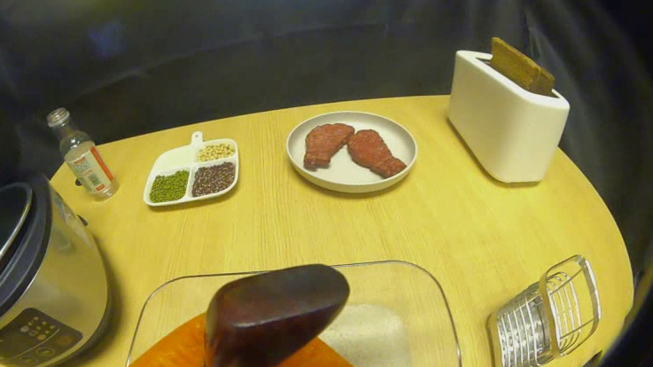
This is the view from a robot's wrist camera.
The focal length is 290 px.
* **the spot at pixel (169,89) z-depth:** 546 mm.
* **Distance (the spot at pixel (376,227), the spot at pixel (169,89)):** 548 mm.
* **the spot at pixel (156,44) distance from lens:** 466 mm.
